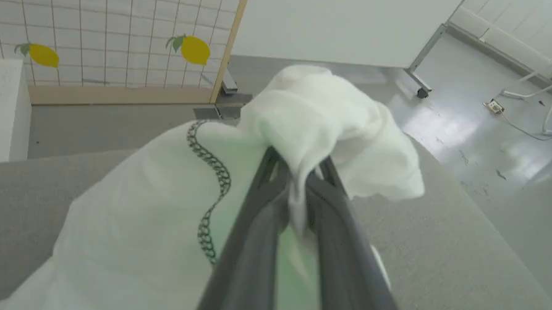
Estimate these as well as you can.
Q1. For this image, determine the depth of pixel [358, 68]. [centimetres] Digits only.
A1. 155.3

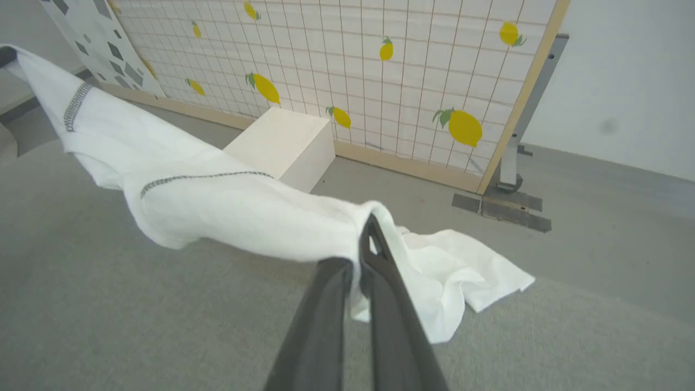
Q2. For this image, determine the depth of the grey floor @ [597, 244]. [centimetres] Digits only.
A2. 62.6

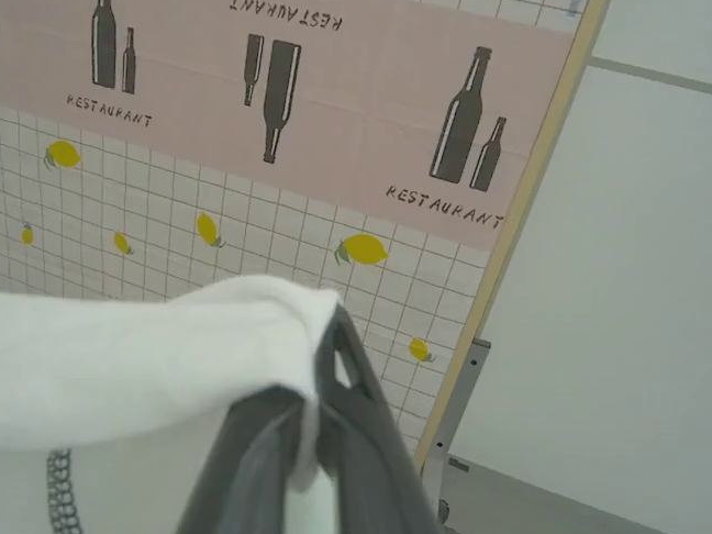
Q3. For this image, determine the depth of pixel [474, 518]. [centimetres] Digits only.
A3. 111.1

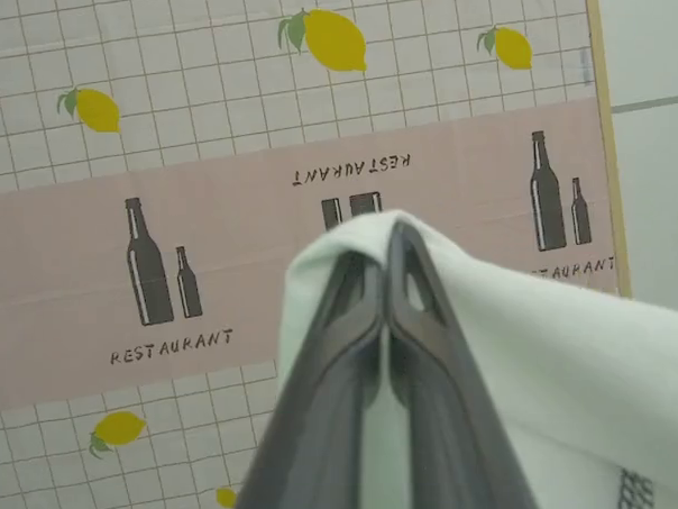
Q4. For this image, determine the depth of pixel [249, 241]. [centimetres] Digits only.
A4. 79.6

